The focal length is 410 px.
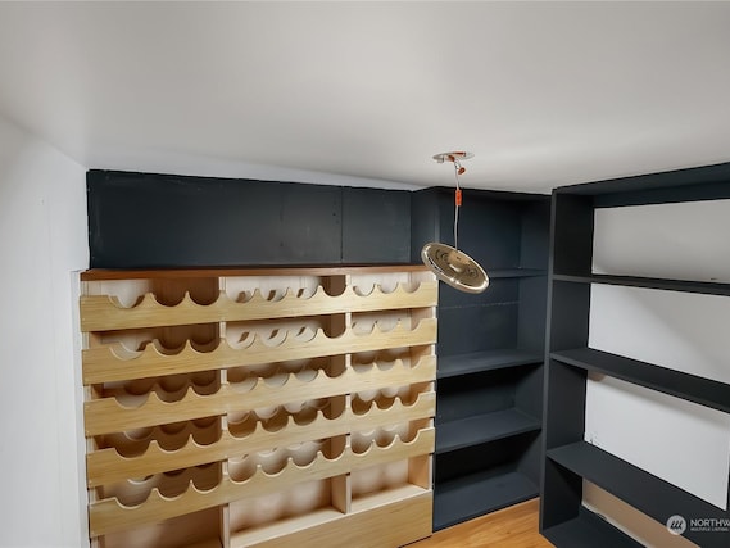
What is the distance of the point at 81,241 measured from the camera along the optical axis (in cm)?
141

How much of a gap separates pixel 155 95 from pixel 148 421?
1163mm

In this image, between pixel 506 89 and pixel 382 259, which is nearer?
pixel 506 89

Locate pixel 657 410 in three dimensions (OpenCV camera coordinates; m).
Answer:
(1.28, 0.60, 1.83)

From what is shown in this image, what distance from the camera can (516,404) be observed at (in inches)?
98.2

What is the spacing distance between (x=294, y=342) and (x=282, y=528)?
2.66 feet

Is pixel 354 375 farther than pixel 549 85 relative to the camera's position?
Yes

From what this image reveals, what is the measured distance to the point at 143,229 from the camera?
1594mm

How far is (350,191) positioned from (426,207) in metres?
0.38

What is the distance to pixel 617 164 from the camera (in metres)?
1.39

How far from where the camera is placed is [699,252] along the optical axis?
65.1 inches

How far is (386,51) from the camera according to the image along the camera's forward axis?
0.55 metres

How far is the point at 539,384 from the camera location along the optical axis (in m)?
2.35

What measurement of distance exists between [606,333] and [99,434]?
2197mm

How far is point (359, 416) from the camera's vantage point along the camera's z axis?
1.80 m

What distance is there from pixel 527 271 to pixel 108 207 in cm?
206

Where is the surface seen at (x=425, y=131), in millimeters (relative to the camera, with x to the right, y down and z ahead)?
(142, -338, 974)

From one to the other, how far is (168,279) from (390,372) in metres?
1.01

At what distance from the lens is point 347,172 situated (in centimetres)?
163

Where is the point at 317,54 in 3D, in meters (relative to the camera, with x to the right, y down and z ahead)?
(-0.07, -0.30, 0.56)

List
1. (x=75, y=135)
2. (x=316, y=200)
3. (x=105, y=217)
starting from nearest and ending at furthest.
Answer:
(x=75, y=135) < (x=105, y=217) < (x=316, y=200)

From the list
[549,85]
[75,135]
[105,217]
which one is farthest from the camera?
[105,217]

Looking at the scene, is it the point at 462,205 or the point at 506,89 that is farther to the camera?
the point at 462,205
